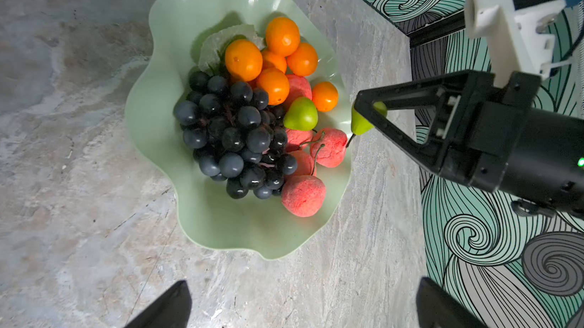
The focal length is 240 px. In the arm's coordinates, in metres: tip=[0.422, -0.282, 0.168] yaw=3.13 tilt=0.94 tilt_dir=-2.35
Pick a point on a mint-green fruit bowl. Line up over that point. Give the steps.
Mint-green fruit bowl: pixel (223, 223)
Where the gripper would land: (202, 249)
Error right in the picture: about 0.019 m
Error up in the picture: about 0.014 m
Picture right, in the arm's axes = (cos(yaw), sin(yaw)) = (cos(3.13), sin(3.13)) = (-1.000, 0.012)
Picture up, in the arm's axes = (-sin(yaw), cos(yaw)) = (-0.012, -1.000)
Move = error right * picture right + error up * picture up = 0.019 * (-1.000, 0.012) + 0.014 * (-0.012, -1.000) = (-0.019, -0.014) m
New position = tip + move = (0.422, -0.282) + (-0.019, -0.014) = (0.403, -0.296) m
Distance to move = sqrt((-0.019)^2 + (-0.014)^2) = 0.024 m
Lined up to begin with (within 0.02 m)? 0.024 >= 0.02, so no
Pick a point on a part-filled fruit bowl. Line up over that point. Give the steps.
Part-filled fruit bowl: pixel (228, 123)
Where the gripper would land: (202, 249)
Error right in the picture: about 0.015 m
Error up in the picture: about 0.087 m
Picture right, in the arm's axes = (cos(yaw), sin(yaw)) = (cos(3.13), sin(3.13)) = (-1.000, 0.012)
Picture up, in the arm's axes = (-sin(yaw), cos(yaw)) = (-0.012, -1.000)
Move = error right * picture right + error up * picture up = 0.015 * (-1.000, 0.012) + 0.087 * (-0.012, -1.000) = (-0.016, -0.087) m
New position = tip + move = (0.422, -0.282) + (-0.016, -0.087) = (0.406, -0.369) m
Distance to move = sqrt((-0.016)^2 + (-0.087)^2) = 0.088 m
Lined up to begin with (within 0.02 m)? 0.088 >= 0.02, so no
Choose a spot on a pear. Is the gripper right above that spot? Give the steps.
Pear: pixel (301, 116)
Where the gripper would land: (202, 249)
Error right in the picture: about 0.085 m
Error up in the picture: about 0.104 m
Picture right, in the arm's axes = (cos(yaw), sin(yaw)) = (cos(3.13), sin(3.13)) = (-1.000, 0.012)
Picture up, in the arm's axes = (-sin(yaw), cos(yaw)) = (-0.012, -1.000)
Move = error right * picture right + error up * picture up = 0.085 * (-1.000, 0.012) + 0.104 * (-0.012, -1.000) = (-0.086, -0.103) m
New position = tip + move = (0.422, -0.282) + (-0.086, -0.103) = (0.336, -0.385) m
Distance to move = sqrt((-0.086)^2 + (-0.103)^2) = 0.134 m
Lined up (within 0.02 m)? 0.134 >= 0.02, so no
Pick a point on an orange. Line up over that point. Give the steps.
Orange: pixel (282, 34)
Where the gripper would land: (202, 249)
Error right in the picture: about 0.055 m
Error up in the picture: about 0.170 m
Picture right, in the arm's axes = (cos(yaw), sin(yaw)) = (cos(3.13), sin(3.13)) = (-1.000, 0.012)
Picture up, in the arm's axes = (-sin(yaw), cos(yaw)) = (-0.012, -1.000)
Move = error right * picture right + error up * picture up = 0.055 * (-1.000, 0.012) + 0.170 * (-0.012, -1.000) = (-0.057, -0.169) m
New position = tip + move = (0.422, -0.282) + (-0.057, -0.169) = (0.365, -0.451) m
Distance to move = sqrt((-0.057)^2 + (-0.169)^2) = 0.178 m
Lined up to begin with (within 0.02 m)? 0.178 >= 0.02, so no
